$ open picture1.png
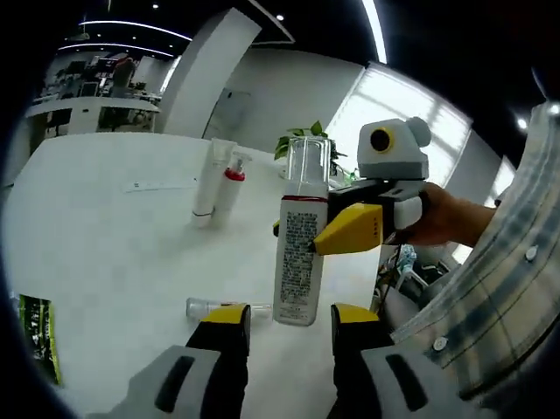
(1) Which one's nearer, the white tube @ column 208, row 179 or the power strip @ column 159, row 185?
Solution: white tube
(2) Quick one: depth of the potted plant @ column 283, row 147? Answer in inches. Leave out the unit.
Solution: 40.1
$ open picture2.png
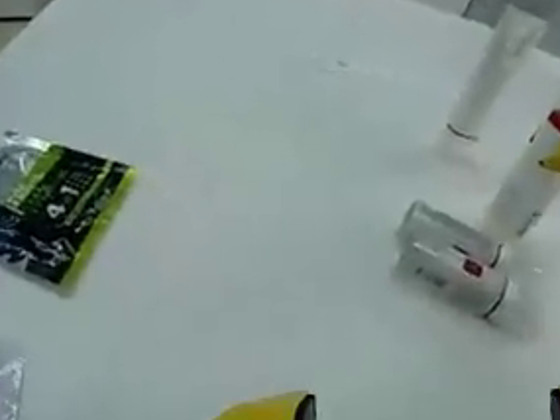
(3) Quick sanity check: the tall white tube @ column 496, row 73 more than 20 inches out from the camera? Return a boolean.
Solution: False
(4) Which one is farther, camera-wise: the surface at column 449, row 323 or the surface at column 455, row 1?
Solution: surface at column 455, row 1
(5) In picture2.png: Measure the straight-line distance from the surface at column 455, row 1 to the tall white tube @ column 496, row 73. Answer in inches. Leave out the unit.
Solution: 107.9
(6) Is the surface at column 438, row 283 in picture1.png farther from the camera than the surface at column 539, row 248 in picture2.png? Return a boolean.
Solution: True
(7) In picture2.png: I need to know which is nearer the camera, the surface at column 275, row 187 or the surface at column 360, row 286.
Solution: surface at column 360, row 286
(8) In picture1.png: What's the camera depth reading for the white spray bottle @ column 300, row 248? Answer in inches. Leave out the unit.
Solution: 4.0
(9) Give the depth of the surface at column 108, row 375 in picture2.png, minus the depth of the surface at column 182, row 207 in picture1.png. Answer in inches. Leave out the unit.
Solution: -6.6
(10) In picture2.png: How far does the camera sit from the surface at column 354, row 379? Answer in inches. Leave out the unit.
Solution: 9.2
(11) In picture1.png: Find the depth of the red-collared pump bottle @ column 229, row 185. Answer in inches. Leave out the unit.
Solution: 13.3
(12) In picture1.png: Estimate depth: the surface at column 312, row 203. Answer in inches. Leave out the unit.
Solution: 4.0
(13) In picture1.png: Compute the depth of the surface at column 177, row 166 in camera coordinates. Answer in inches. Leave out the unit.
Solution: 20.7
